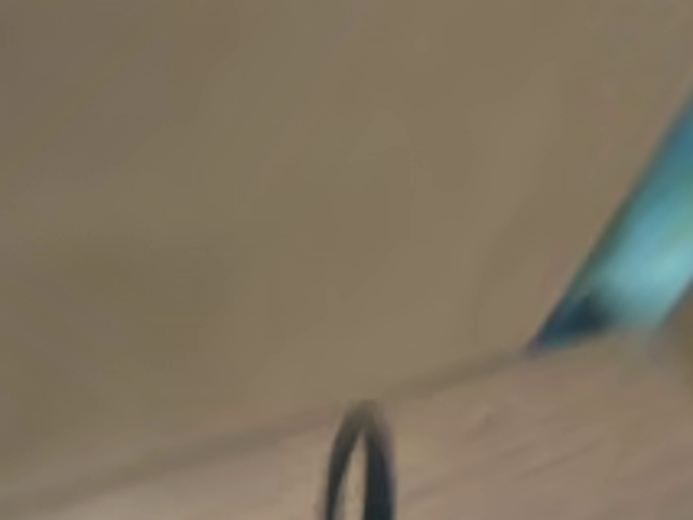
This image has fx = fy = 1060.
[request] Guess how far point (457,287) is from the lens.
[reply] 430 mm
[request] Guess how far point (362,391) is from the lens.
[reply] 461 mm
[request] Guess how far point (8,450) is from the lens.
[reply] 368 mm
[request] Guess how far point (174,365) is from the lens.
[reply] 375 mm
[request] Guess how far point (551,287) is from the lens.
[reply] 471 mm
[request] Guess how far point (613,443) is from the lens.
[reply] 481 mm
